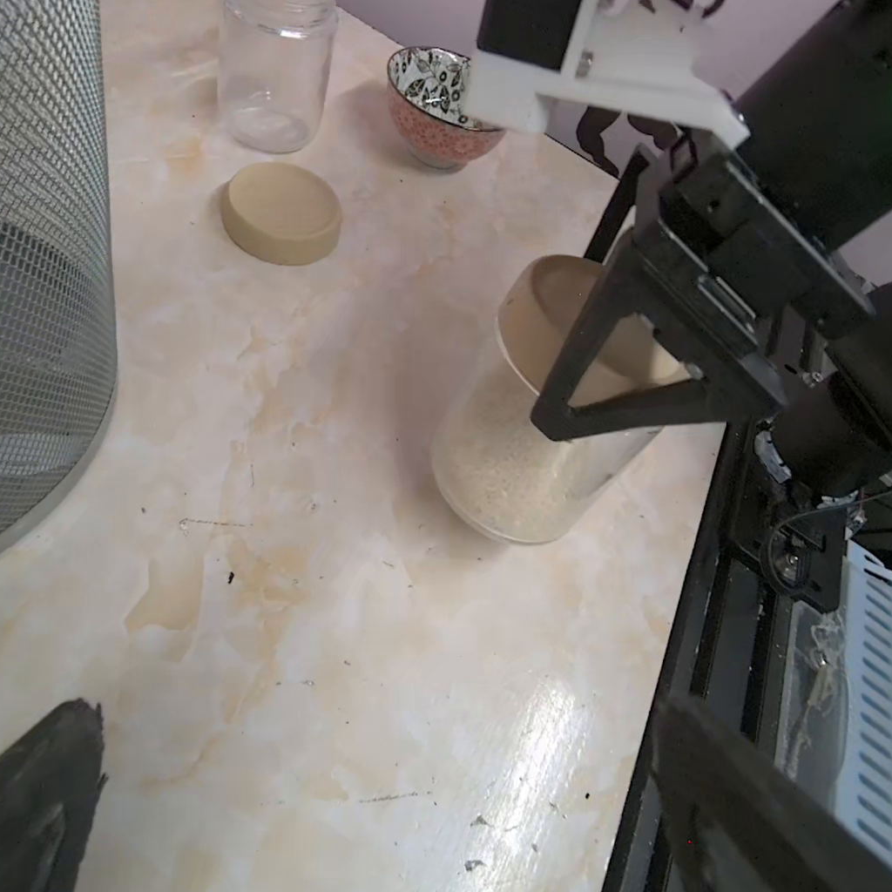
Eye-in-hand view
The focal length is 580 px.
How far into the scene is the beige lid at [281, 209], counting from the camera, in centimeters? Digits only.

38.9

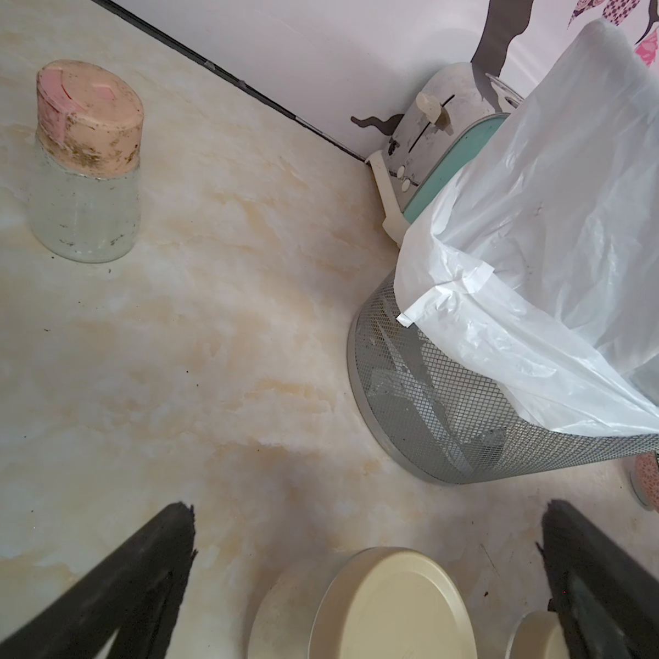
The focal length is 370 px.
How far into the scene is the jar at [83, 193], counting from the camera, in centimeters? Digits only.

21.4

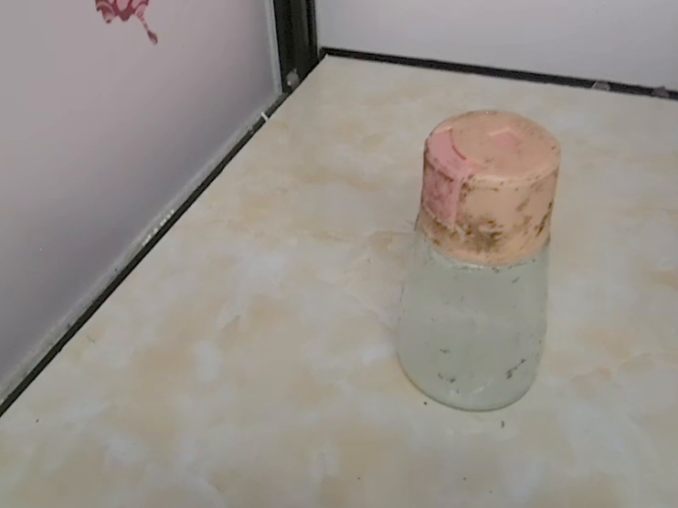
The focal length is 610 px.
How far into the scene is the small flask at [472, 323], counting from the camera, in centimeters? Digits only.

23.1

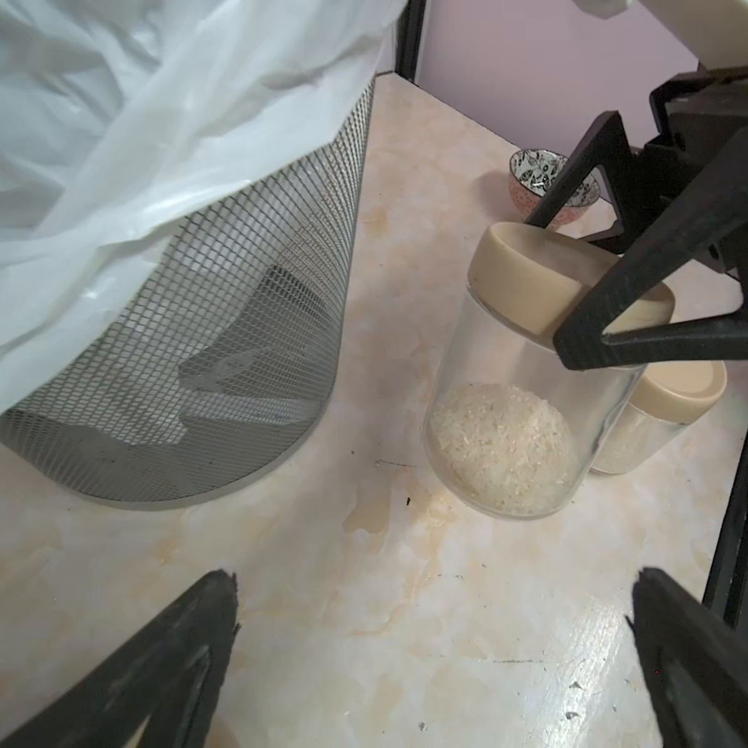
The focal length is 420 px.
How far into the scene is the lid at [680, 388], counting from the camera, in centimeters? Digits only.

25.5

